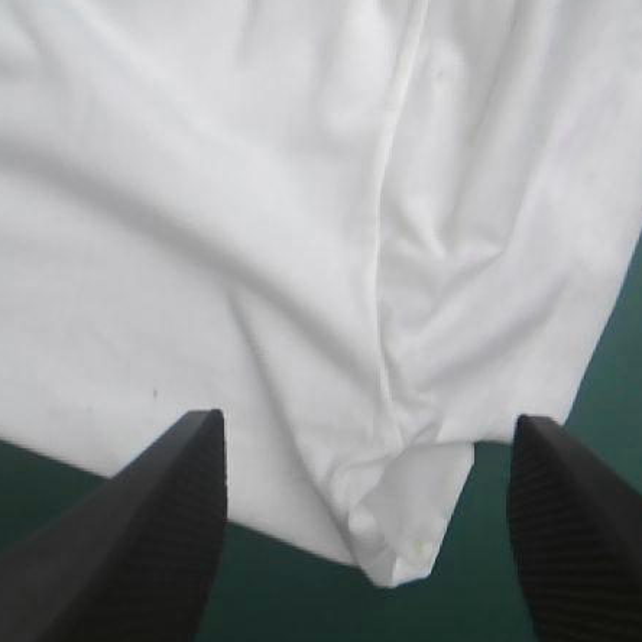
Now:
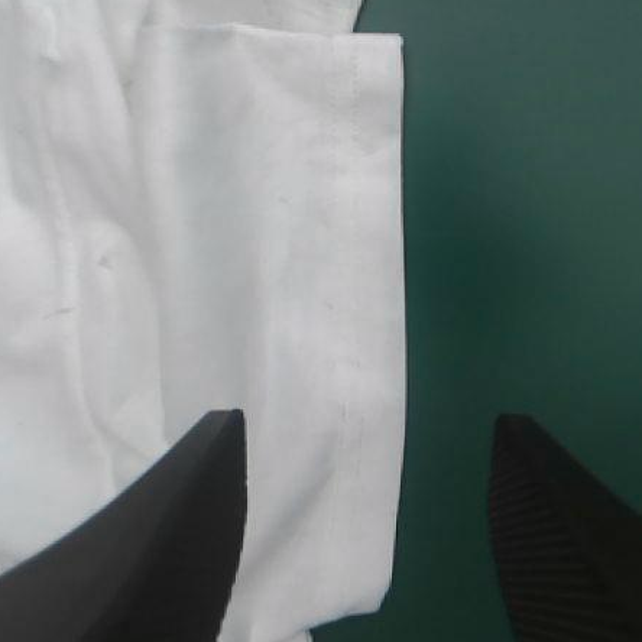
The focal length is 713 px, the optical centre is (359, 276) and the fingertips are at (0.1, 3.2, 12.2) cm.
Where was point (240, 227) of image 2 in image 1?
[549, 88]
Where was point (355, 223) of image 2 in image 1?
[638, 115]
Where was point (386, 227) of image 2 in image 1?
out of view
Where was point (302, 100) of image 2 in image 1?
out of view
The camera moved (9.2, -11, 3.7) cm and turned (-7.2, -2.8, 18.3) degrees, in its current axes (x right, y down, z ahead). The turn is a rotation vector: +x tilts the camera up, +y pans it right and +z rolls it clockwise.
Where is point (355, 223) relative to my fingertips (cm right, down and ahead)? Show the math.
Same point in image 1: (638, 115)
Lens distortion: small
With the camera's turn undone = (638, 115) rotated by (7.2, 2.8, -18.3) degrees = (608, -77)
Parallax in y = -77 − 223 = -300 px
Pixels from centre = -77 − 276 = -353 px
Depth = (focal length × move down − pixels from centre × move ahead) ÷ parallax = (713 × (-11) − (-353) × 3.7) ÷ (-300) = (-7843 − (-1306.1)) ÷ (-300) = -6536.9 ÷ (-300) = 21.8 cm
Right of the camera = (x − centre x) × depth ÷ focal length = (355 − 359) × 21.8 ÷ 713 = -0.1 cm
Down from the camera = (y − centre y) × depth ÷ focal length = (223 − 276) × 21.8 ÷ 713 = -1.6 cm
From the fingertips = (right, down, depth) − fingertips = (-0.1, -1.6, 21.8) − (0.1, 3.2, 12.2) = (-0.2, -4.8, 9.6) cm
Is that point where the fingertips would close? no
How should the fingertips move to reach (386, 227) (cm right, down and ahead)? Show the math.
Same point in image 1: out of view, so can't triangulate
Depth ≈ 22.7 cm
Right of the camera = (x − centre x) × depth ÷ focal length = (386 − 359) × 22.7 ÷ 713 = 0.9 cm
Down from the camera = (y − centre y) × depth ÷ focal length = (227 − 276) × 22.7 ÷ 713 = -1.6 cm
From the fingertips = (right, down, depth) − fingertips = (0.9, -1.6, 22.7) − (0.1, 3.2, 12.2) = (0.8, -4.8, 10.5) cm
Is that point where the fingertips would close? no
